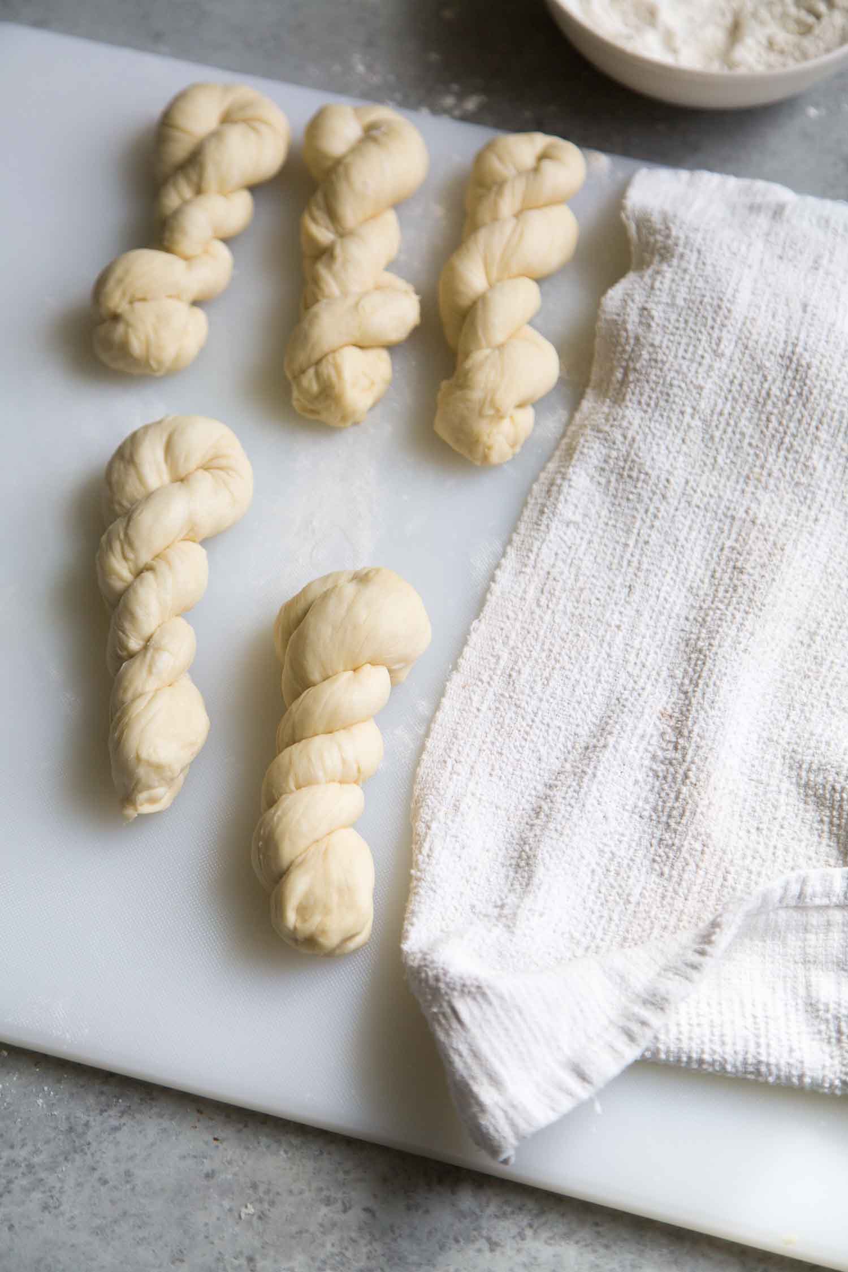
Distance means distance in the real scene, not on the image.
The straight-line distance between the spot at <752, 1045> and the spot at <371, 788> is six inches.
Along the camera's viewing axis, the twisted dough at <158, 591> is twenty-three inches out.
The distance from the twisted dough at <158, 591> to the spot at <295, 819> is four inches.
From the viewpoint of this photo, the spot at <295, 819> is twenty-two inches away.
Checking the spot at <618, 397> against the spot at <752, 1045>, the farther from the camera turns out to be the spot at <618, 397>.
